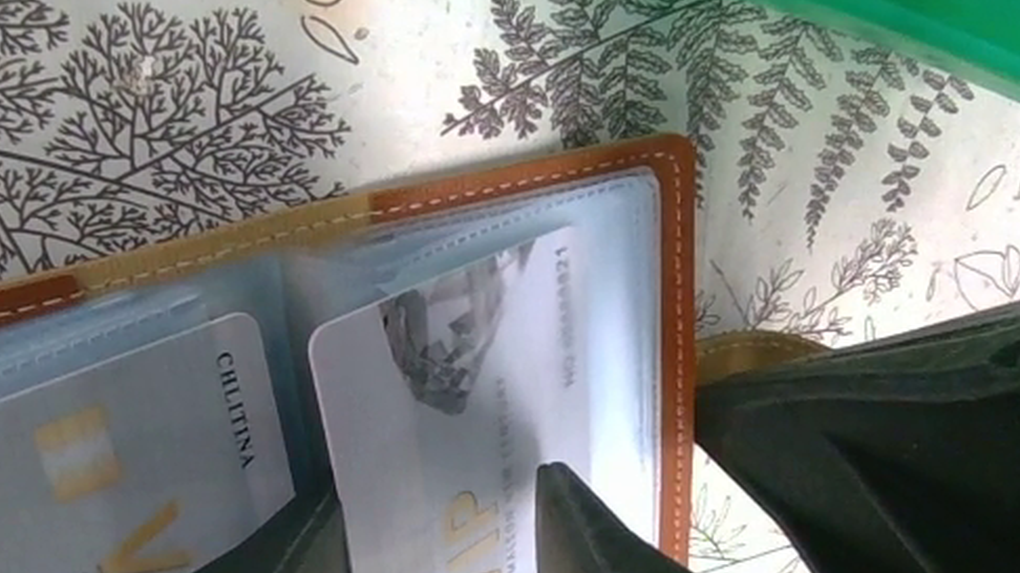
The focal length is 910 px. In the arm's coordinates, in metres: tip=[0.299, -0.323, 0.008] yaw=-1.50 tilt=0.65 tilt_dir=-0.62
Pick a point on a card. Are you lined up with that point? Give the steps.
Card: at (448, 372)
Where the gripper would land if lowered vertically: (449, 479)
Gap right in the image: about -0.003 m
Gap up in the image: about 0.020 m
Image right, in the arm's axes = (cos(yaw), sin(yaw)) = (cos(-1.50), sin(-1.50)) = (0.071, -0.997)
Image up, in the arm's axes = (-sin(yaw), cos(yaw)) = (0.997, 0.071)
Move = gap right * image right + gap up * image up = -0.003 * (0.071, -0.997) + 0.020 * (0.997, 0.071) = (0.020, 0.004) m
Target = tip + move = (0.299, -0.323) + (0.020, 0.004) = (0.319, -0.319) m
Length of the move = sqrt(0.020^2 + 0.004^2) = 0.02040 m
Lined up (within 0.02 m)? 0.02040 >= 0.02, so no
